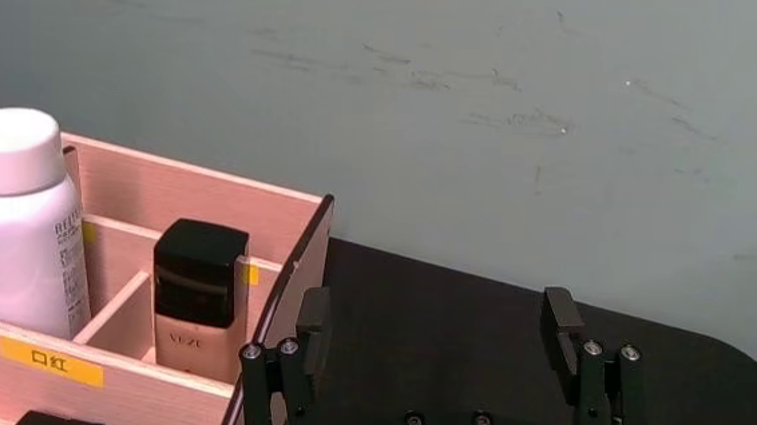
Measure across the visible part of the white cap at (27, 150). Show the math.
Physical span ≈ 3.8 cm
Edges: (27, 108), (27, 193)
Span in pixels = 193 - 108 = 85 px
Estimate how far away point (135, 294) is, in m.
0.27
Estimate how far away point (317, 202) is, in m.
0.31
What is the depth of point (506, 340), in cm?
42.1
